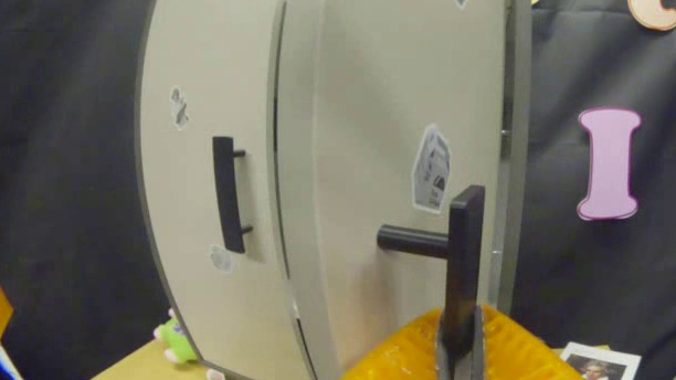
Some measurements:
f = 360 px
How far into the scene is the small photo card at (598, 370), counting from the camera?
47.3 cm

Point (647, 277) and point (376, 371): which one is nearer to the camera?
point (376, 371)

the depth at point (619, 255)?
70.0 cm

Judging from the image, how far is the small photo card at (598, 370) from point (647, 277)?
42.5 cm

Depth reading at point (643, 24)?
55.6 cm

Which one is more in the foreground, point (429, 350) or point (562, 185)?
point (429, 350)

